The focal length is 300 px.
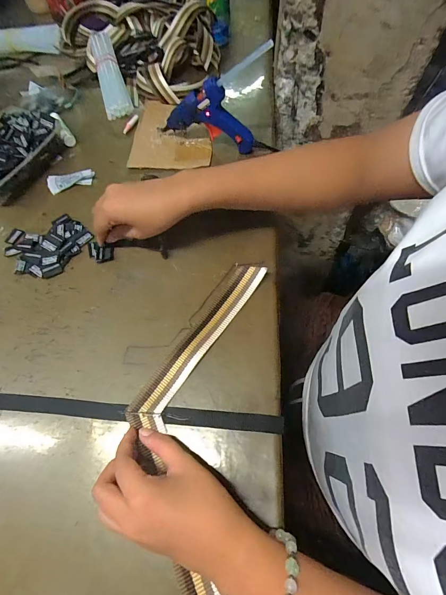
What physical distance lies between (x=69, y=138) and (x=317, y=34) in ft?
1.31

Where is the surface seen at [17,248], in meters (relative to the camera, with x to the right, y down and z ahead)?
(-0.275, -0.065, 0.407)

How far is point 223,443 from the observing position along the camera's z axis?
0.29 m

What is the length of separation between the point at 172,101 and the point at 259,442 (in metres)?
0.54

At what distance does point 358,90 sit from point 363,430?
0.48m

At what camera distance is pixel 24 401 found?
1.038ft

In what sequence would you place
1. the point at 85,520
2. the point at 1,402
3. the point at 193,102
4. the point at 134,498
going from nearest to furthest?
the point at 134,498
the point at 85,520
the point at 1,402
the point at 193,102

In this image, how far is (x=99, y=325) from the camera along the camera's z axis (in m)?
0.35

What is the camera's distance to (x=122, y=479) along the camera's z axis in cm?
23.6

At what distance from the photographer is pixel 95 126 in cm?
53.2

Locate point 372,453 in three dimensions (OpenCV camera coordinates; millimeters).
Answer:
(98, 102, 198)

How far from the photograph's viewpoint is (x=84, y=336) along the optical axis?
347 mm

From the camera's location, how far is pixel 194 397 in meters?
0.31

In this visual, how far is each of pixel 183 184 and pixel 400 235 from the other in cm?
60.0

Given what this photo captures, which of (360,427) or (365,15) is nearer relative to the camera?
(360,427)

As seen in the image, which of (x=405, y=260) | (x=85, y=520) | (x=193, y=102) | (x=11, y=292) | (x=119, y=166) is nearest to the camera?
(x=405, y=260)

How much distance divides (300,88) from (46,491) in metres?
0.64

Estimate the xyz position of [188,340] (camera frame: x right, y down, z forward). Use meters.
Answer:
(-0.039, 0.048, 0.339)

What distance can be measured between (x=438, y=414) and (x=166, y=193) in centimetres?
29.5

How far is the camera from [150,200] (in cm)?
32.5

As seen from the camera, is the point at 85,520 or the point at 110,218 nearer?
the point at 85,520

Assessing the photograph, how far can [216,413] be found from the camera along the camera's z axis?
0.30 metres

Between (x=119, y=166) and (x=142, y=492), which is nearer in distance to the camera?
(x=142, y=492)
